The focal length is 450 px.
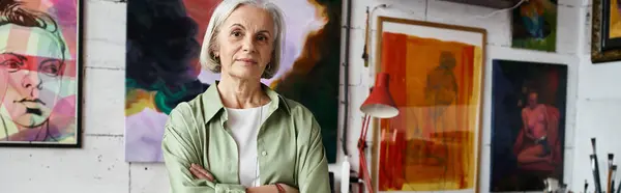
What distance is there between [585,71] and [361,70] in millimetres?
1121

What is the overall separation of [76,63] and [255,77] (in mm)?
775

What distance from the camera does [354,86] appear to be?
68.2 inches

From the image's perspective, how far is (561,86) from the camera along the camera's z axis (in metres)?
2.06

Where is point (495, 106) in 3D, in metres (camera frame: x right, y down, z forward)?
(0.80, 0.04, 1.95)

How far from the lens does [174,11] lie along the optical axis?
150 cm

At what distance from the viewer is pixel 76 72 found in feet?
4.64

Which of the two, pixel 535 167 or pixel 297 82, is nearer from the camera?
pixel 297 82

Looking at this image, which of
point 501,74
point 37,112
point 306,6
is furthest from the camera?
point 501,74

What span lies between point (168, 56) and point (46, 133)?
442 millimetres

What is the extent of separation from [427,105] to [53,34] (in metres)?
1.38

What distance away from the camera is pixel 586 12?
2068mm

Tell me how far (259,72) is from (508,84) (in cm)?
141

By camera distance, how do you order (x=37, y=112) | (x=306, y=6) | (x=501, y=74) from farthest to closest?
(x=501, y=74), (x=306, y=6), (x=37, y=112)

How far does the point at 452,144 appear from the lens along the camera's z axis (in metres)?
1.89

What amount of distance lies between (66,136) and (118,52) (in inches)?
12.2

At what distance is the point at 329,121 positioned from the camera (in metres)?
1.68

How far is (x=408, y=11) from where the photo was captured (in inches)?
70.6

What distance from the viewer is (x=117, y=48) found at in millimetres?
1454

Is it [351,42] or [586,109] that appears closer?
[351,42]

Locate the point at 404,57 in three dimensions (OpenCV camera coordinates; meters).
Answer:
(0.37, -0.15, 1.78)

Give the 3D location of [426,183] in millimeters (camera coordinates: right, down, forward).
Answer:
(482, 358, 1849)
